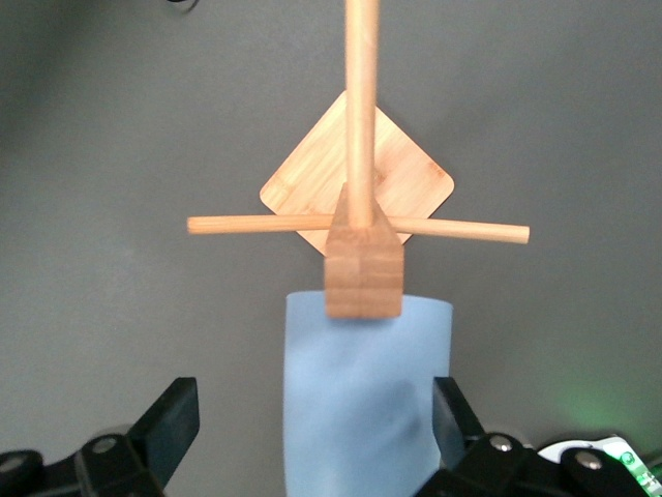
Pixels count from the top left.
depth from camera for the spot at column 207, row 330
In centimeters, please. About 49.9 cm
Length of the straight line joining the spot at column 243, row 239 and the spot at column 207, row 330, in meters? About 0.127 m
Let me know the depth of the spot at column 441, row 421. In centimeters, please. About 13.5 cm
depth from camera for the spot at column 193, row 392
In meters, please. About 0.149 m
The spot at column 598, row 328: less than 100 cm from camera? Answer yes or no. Yes
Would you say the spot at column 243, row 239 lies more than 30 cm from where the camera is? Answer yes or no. Yes
